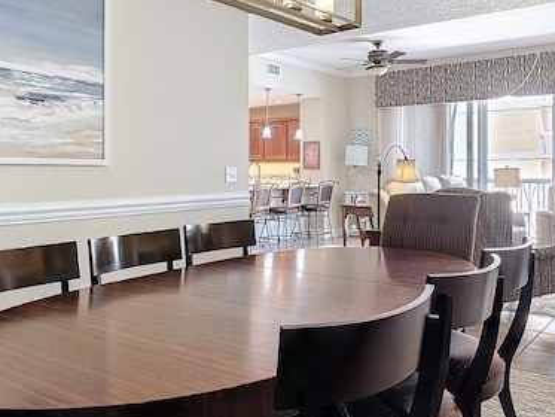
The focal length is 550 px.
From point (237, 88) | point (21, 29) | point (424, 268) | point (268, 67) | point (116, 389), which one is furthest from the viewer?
point (268, 67)

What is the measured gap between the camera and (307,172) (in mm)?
9594

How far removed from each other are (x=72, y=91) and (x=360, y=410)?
2250 mm

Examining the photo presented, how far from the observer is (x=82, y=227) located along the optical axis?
3107 millimetres

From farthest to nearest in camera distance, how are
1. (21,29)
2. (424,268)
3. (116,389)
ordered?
(21,29) > (424,268) > (116,389)

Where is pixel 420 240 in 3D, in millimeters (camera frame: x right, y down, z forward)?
(784, 170, 3062)

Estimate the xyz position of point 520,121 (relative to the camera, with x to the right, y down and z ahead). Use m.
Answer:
(3.68, -1.34, 8.36)

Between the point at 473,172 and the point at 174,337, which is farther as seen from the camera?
the point at 473,172

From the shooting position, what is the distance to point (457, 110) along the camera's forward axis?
8818 mm

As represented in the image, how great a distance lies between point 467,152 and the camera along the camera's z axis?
29.1 ft

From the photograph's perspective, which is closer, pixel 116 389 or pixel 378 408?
pixel 116 389

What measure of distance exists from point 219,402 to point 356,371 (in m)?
0.27

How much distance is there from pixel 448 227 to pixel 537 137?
20.1 ft

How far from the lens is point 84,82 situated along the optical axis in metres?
3.00

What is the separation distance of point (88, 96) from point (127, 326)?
1.95m

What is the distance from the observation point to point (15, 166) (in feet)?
9.09

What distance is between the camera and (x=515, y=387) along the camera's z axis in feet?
10.2

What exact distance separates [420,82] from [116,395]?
8542 millimetres

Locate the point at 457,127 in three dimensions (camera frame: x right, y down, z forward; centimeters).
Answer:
(291, -133, 889)

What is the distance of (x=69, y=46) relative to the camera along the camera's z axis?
2918 millimetres

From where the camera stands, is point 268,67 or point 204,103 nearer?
point 204,103

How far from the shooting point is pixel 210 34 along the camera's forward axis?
3808 millimetres

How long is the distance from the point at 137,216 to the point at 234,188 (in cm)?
90
